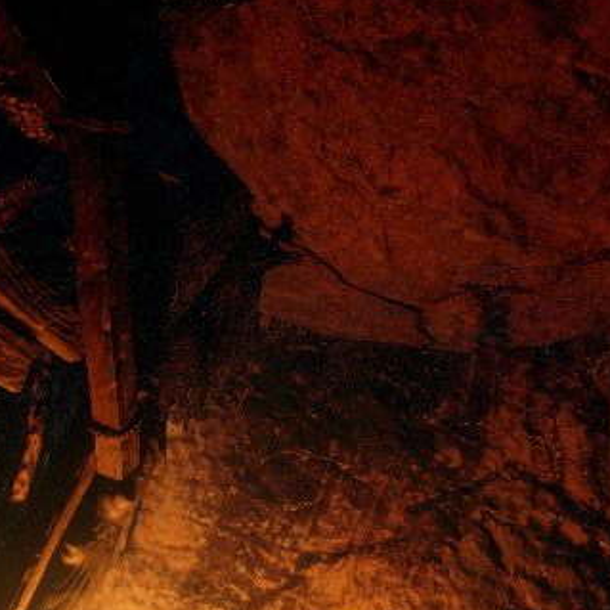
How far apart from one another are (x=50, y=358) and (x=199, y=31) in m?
2.07

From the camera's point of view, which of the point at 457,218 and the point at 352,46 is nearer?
the point at 352,46

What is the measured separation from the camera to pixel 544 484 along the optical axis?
13.8ft

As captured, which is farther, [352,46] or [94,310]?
[94,310]

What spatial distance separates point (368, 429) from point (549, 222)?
246 cm

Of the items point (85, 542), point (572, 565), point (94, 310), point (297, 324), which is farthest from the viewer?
point (297, 324)

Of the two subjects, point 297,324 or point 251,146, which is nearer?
point 251,146

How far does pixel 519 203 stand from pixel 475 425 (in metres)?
2.08

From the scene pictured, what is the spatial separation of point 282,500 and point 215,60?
3.38 metres

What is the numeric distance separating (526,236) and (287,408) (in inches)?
105

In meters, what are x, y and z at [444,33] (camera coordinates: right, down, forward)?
(0.49, -0.97, 2.28)

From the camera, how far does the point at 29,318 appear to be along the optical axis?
2.72m

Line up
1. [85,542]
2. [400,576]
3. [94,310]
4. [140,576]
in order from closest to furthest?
[94,310], [85,542], [400,576], [140,576]

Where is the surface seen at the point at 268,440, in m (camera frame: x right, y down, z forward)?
(-0.32, 1.16, 5.15)

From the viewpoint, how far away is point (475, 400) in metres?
4.65

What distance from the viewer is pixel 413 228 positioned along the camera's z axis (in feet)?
11.3

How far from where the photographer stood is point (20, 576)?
2.79 m

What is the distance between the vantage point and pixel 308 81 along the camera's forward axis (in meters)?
2.87

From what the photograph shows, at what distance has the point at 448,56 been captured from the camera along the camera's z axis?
2387 millimetres

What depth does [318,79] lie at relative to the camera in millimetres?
2851

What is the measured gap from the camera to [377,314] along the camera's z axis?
473cm

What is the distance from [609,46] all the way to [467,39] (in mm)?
450

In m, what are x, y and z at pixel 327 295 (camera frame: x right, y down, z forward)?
(0.16, -0.07, 4.80)
